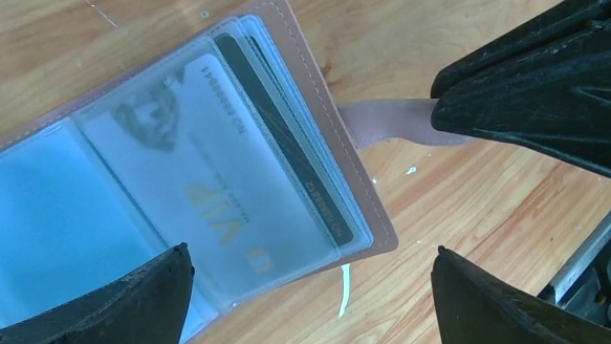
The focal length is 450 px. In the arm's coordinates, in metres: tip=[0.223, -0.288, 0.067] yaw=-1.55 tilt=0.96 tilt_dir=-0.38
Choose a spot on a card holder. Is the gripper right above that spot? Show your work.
Card holder: at (198, 154)
Going straight down, the gripper lands at: (276, 246)
Error right in the image ≈ -0.029 m
Error up in the image ≈ 0.034 m
Image right, in the arm's axes = (cos(yaw), sin(yaw)) = (cos(-1.55), sin(-1.55)) = (0.021, -1.000)
Image up, in the arm's axes = (-sin(yaw), cos(yaw)) = (1.000, 0.021)
Move = error right · image right + error up · image up = -0.029 · (0.021, -1.000) + 0.034 · (1.000, 0.021) = (0.033, 0.030) m
Target = tip + move = (0.223, -0.288) + (0.033, 0.030) = (0.256, -0.258) m
Length of the move = √(0.033² + 0.030²) = 0.045 m
Lined up (within 0.02 m)? 0.045 ≥ 0.02, so no
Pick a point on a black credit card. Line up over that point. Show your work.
Black credit card: at (238, 62)
Going straight down, the gripper lands at: (276, 246)
Error right in the image ≈ -0.021 m
Error up in the image ≈ 0.063 m
Image right, in the arm's axes = (cos(yaw), sin(yaw)) = (cos(-1.55), sin(-1.55)) = (0.021, -1.000)
Image up, in the arm's axes = (-sin(yaw), cos(yaw)) = (1.000, 0.021)
Move = error right · image right + error up · image up = -0.021 · (0.021, -1.000) + 0.063 · (1.000, 0.021) = (0.063, 0.022) m
Target = tip + move = (0.223, -0.288) + (0.063, 0.022) = (0.286, -0.266) m
Length of the move = √(0.063² + 0.022²) = 0.067 m
Lined up to begin with (within 0.02 m)? 0.067 ≥ 0.02, so no
